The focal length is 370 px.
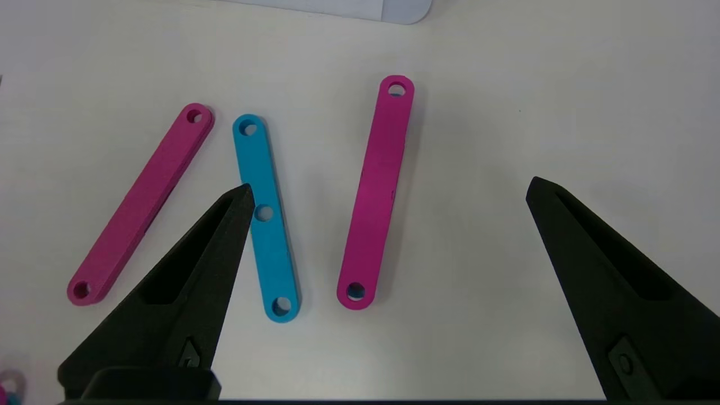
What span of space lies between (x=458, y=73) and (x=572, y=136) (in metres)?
0.074

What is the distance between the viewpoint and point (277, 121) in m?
0.215

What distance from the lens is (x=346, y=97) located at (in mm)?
216

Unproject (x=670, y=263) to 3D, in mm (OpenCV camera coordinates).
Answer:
(161, 29, 190)

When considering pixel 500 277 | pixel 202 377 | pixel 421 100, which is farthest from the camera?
pixel 421 100

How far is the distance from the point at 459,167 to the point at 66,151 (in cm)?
23.4

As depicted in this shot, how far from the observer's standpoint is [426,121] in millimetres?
211

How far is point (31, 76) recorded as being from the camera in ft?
0.753

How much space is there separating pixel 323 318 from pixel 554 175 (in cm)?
14.8

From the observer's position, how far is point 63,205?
21.3 centimetres

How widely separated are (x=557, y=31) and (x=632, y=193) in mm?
104

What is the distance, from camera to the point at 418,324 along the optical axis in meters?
0.191

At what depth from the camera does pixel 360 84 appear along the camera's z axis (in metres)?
0.217

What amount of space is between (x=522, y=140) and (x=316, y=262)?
0.134 metres

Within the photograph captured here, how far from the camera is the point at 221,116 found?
0.218 m

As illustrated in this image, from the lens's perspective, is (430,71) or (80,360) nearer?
(80,360)

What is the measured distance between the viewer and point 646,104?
0.206 meters

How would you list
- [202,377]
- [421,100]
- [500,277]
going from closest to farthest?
[202,377]
[500,277]
[421,100]

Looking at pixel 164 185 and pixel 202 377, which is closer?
pixel 202 377

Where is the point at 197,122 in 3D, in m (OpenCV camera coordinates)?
(-0.095, -0.049, 0.209)

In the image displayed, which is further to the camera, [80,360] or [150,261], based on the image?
[150,261]

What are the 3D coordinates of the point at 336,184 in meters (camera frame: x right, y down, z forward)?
(-0.015, -0.013, 0.207)

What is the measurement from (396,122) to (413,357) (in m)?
0.124
